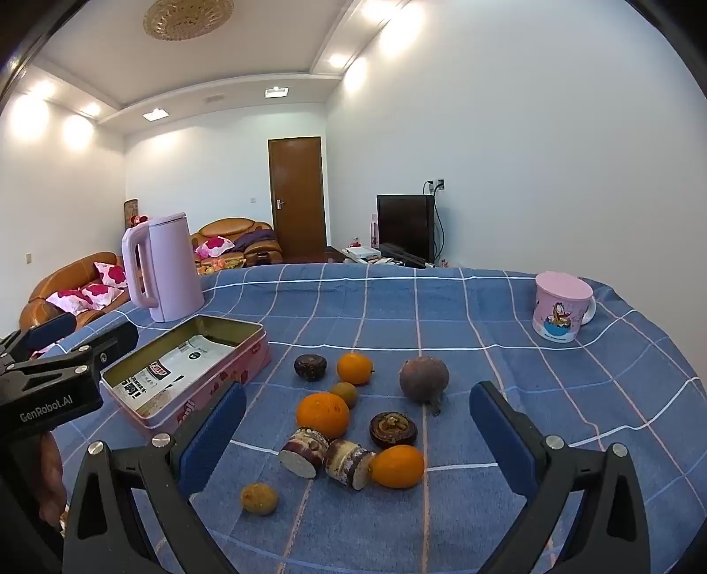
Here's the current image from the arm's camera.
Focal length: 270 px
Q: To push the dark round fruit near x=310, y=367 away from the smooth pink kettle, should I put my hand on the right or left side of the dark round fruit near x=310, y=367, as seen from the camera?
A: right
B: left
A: B
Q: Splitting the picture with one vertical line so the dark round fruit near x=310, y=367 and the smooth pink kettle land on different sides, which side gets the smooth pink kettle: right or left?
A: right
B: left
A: B
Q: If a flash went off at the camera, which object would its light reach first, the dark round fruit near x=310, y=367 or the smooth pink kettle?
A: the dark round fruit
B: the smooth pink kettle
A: A
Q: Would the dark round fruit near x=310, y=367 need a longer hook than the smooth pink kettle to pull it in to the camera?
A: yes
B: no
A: B
